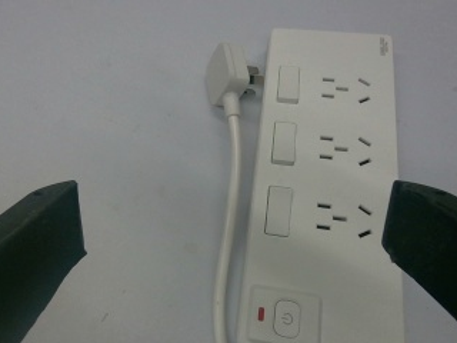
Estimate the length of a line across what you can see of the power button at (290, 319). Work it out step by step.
True size ≈ 1.2 cm
Edges: (274, 319), (299, 319)
Size in the image = 299 − 274 = 25 px
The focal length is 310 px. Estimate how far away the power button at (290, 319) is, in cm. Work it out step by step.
Depth = focal length × true size / size in the image = 310 × 1.2 / 25 = 14.9 cm
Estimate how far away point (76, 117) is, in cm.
24.4
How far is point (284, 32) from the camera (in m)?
0.22
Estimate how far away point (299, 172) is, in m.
0.19
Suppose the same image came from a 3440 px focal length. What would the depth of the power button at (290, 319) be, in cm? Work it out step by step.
Depth = focal length × true size / size in the image = 3440 × 1.2 / 25 = 165.1 cm
